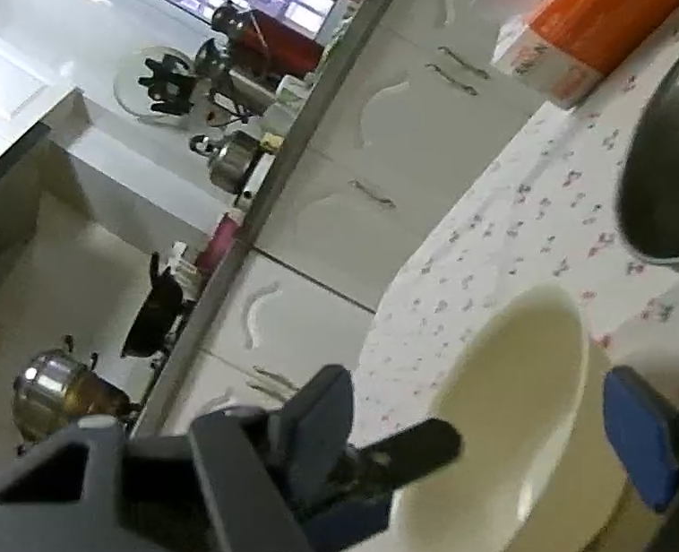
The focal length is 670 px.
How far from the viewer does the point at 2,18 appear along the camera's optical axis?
6.587ft

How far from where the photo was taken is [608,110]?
0.344 metres

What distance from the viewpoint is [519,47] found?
36.7 cm

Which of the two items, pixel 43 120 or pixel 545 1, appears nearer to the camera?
pixel 545 1

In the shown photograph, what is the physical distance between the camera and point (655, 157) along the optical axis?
190mm

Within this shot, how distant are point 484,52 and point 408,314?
3.066 ft

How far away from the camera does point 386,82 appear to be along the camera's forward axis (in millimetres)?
1401

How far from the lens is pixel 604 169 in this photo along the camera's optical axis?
1.032 ft

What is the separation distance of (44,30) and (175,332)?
114.8cm

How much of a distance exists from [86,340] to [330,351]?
2.474ft

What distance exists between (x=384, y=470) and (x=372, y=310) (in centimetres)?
166.9

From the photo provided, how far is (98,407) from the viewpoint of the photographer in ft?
4.941

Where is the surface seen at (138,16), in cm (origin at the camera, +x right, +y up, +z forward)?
(-67.5, 80.0, 197.2)

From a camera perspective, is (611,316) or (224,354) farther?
(224,354)

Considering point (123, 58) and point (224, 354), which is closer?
point (224, 354)

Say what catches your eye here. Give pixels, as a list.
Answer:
- large cream bowl (530, 431)

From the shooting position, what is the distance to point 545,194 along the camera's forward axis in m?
0.381

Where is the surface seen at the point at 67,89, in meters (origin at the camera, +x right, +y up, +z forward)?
(-0.900, 0.569, 1.982)
